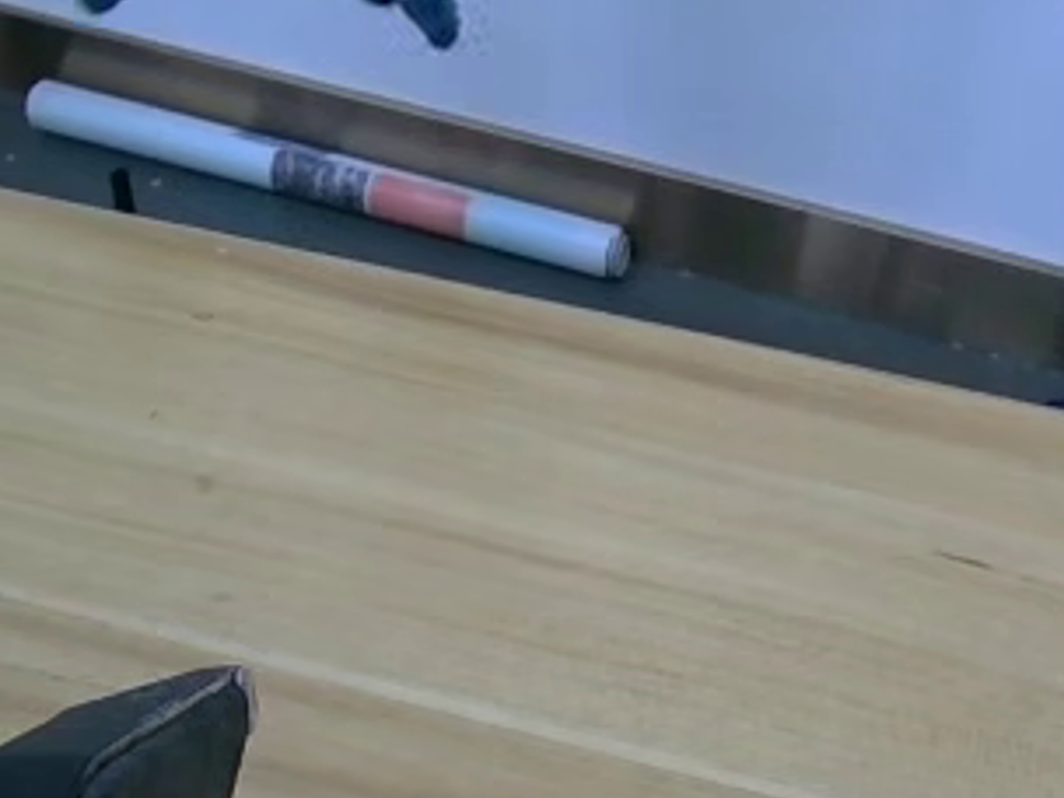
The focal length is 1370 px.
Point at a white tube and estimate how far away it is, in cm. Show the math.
Position in the image: (593, 246)
Endpoints: (31, 101), (627, 256)
Size in the image = √((627 - 31)² + (256 - 101)²) = 616 px
True size ≈ 57.5 cm
Depth = focal length × true size / size in the image = 1370 × 57.5 / 616 = 127.9 cm
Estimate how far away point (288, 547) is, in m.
0.26
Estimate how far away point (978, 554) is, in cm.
26.3
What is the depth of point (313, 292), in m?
0.31
